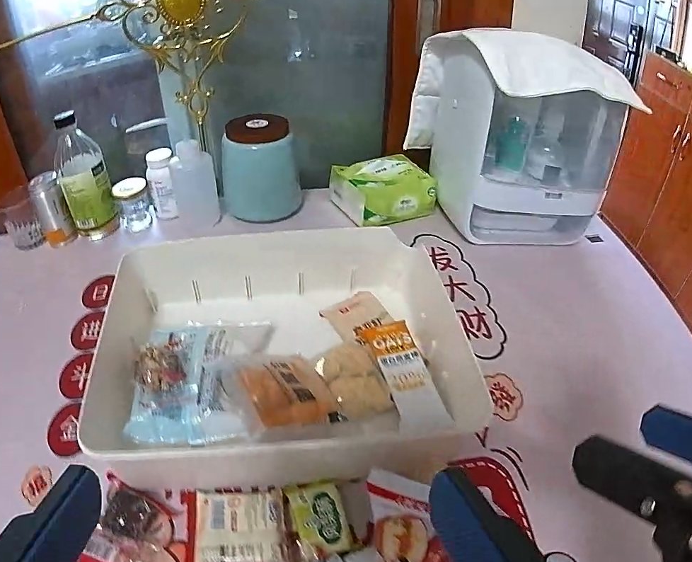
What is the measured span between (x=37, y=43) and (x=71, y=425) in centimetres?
54.4

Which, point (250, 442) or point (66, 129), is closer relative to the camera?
point (250, 442)

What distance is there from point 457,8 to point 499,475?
2.042 feet

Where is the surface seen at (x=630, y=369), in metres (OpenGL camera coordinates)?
(0.378, -0.093, -0.472)

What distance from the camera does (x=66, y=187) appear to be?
511 millimetres

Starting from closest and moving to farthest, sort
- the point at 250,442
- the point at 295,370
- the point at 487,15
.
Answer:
the point at 250,442 → the point at 295,370 → the point at 487,15

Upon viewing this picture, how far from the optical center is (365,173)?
2.004 feet

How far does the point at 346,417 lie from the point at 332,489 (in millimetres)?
60

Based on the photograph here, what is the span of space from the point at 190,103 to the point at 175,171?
13.0 centimetres

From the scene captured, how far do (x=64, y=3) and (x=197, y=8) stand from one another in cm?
19.3

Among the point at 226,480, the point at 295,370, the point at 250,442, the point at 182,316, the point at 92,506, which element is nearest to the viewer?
the point at 92,506

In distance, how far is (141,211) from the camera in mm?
588

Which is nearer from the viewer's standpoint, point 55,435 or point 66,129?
point 55,435

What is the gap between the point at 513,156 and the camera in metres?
0.556

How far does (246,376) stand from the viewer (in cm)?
34.0

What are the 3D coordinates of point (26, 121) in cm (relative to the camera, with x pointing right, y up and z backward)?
(-47.7, 28.0, -51.8)

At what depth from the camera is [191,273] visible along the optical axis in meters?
0.460

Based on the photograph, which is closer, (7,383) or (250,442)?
(250,442)

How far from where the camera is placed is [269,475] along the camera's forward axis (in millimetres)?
309

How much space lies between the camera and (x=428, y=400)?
37.9 centimetres

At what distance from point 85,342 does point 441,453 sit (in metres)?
0.399

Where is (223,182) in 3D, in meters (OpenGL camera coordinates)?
(-0.170, 0.146, -0.602)

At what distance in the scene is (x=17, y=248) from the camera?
0.565 meters
